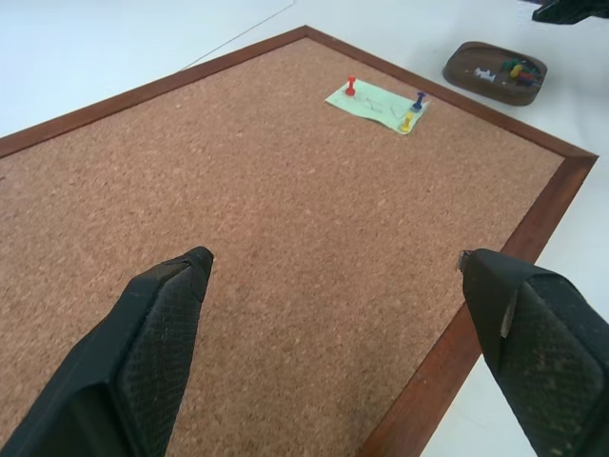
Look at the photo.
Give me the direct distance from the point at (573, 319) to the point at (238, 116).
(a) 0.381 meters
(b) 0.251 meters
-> b
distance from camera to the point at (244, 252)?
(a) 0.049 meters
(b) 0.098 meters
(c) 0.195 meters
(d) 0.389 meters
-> c
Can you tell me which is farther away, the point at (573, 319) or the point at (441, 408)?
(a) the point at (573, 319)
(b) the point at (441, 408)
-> b
